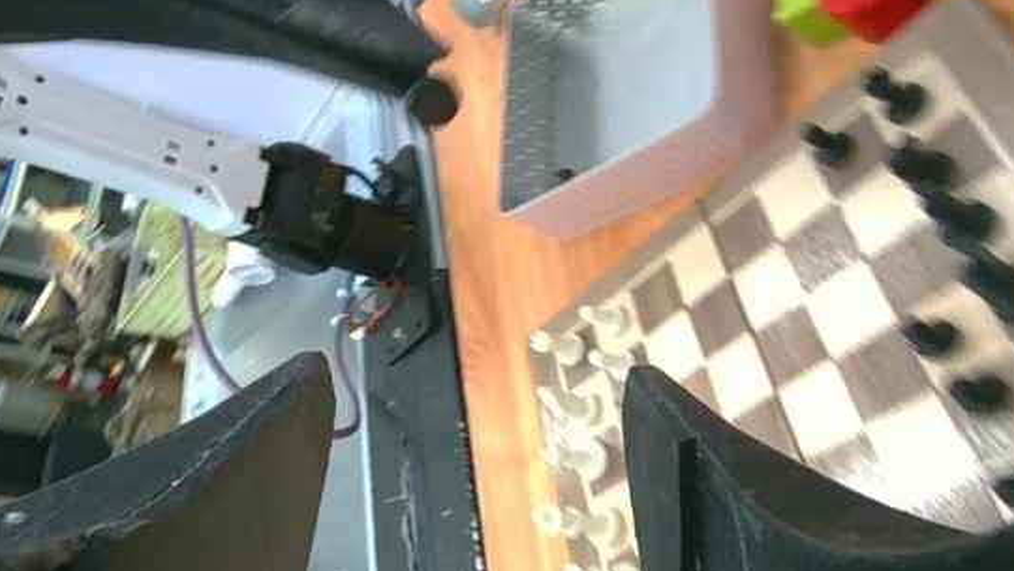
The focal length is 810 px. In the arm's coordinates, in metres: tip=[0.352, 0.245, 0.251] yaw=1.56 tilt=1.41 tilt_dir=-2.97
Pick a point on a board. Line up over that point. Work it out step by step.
Board: at (770, 292)
Spot straight below the gripper: (954, 509)
Offset right in the image: about -0.056 m
Offset up in the image: about 0.101 m
Image right, in the arm's axes = (cos(yaw), sin(yaw)) = (cos(1.56), sin(1.56)) = (0.011, 1.000)
Image up, in the arm's axes = (-sin(yaw), cos(yaw)) = (-1.000, 0.011)
Move = offset right * image right + offset up * image up = -0.056 * (0.011, 1.000) + 0.101 * (-1.000, 0.011) = (-0.102, -0.055) m
New position = tip + move = (0.352, 0.245) + (-0.102, -0.055) = (0.250, 0.190) m
Distance to move = sqrt((-0.102)^2 + (-0.055)^2) = 0.116 m
Already lined up (within 0.02 m)? 0.116 >= 0.02, so no
